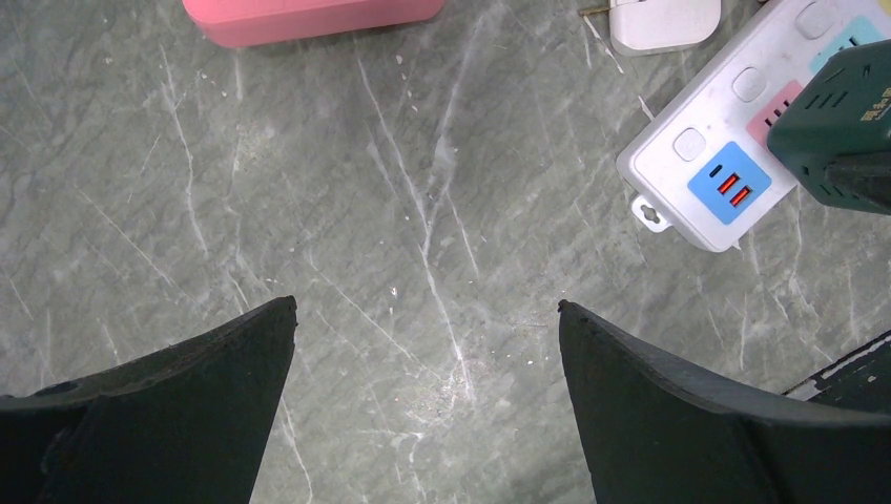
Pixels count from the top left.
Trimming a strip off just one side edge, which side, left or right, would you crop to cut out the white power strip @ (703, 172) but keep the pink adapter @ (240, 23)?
right

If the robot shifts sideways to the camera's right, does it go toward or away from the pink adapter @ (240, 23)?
away from

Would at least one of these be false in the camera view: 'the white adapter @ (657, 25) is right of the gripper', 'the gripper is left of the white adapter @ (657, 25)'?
no

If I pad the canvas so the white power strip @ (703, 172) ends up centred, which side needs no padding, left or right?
left

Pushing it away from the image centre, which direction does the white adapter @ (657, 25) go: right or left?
right

